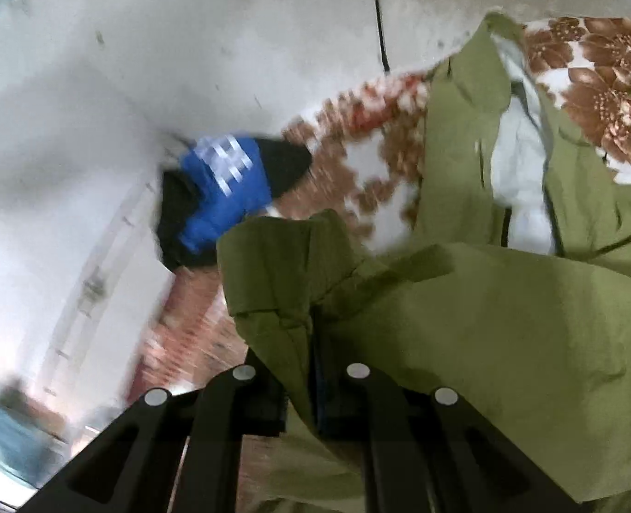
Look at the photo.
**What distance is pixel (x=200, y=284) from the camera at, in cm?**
65.5 cm

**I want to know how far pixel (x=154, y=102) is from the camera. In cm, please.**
75.8 cm

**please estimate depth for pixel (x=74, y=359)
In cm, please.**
59.1 cm

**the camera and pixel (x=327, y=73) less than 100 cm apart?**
yes

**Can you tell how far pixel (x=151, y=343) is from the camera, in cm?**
66.8 cm

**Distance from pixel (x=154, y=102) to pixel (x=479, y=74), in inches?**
37.4 in

